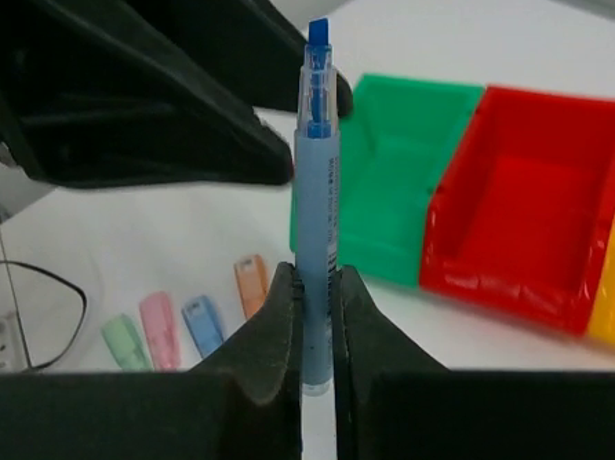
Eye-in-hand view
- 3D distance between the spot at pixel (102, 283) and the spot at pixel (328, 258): 479 mm.
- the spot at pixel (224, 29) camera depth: 173 mm.
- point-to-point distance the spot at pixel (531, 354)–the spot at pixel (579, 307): 55 mm.
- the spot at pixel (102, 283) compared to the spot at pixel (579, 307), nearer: The spot at pixel (579, 307).
